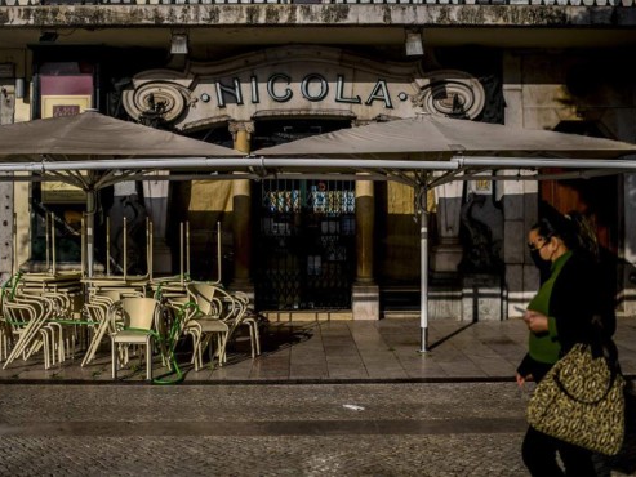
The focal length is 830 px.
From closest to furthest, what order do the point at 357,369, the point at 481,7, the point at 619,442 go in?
the point at 619,442
the point at 357,369
the point at 481,7

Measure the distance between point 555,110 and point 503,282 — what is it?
3.02 meters

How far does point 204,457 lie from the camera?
19.8 feet

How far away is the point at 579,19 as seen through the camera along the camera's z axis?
1286 centimetres

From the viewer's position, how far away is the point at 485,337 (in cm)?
1196

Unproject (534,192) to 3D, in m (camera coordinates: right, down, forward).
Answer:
(3.64, -0.77, 14.05)

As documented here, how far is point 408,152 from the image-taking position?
9.42 metres

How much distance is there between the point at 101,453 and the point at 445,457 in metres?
2.53

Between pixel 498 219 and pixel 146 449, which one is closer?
pixel 146 449

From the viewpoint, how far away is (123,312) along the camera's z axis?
9.02 meters

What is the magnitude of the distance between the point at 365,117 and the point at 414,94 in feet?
3.00

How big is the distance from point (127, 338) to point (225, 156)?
2.33 m

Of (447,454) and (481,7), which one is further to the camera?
(481,7)

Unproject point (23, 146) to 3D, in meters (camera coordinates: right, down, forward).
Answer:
(-3.30, -1.04, 9.30)

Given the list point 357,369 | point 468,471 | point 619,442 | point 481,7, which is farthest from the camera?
point 481,7

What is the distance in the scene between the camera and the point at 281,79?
543 inches

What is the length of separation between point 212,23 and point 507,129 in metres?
5.03

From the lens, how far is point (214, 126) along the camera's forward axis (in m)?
14.0

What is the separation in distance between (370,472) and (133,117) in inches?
373

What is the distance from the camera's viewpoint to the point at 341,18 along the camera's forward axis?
12.7m

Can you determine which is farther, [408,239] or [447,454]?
[408,239]

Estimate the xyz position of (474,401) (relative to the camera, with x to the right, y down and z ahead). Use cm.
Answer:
(148, 155, 793)

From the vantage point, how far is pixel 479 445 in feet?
20.9
